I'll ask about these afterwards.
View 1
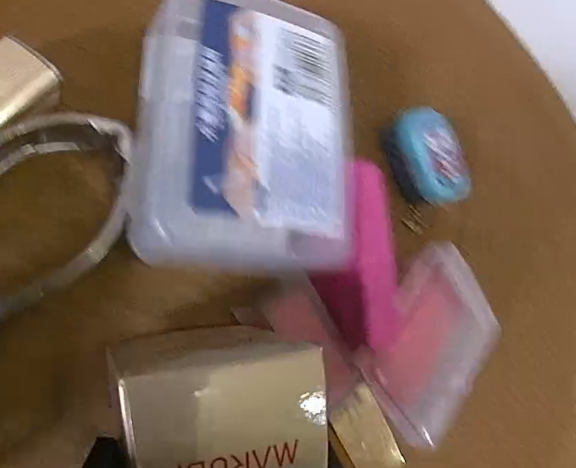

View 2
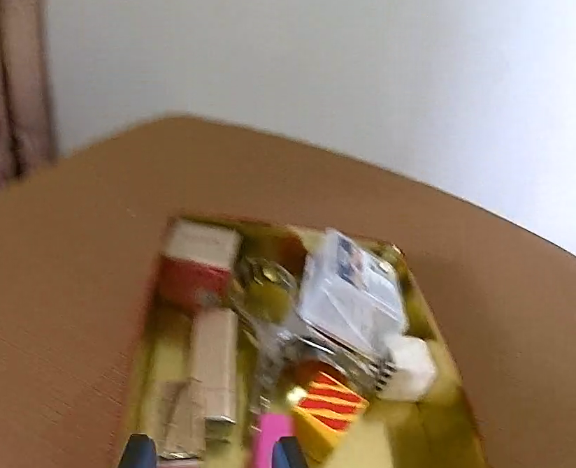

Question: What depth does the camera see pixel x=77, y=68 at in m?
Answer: 0.709

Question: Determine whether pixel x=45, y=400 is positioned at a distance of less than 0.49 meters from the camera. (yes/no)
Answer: yes

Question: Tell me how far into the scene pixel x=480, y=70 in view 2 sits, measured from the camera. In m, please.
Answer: 0.513

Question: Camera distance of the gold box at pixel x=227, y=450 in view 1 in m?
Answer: 0.078

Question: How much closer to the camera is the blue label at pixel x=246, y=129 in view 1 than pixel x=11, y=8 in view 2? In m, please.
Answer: 0.484

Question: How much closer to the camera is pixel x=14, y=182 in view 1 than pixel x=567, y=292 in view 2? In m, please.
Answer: 0.360

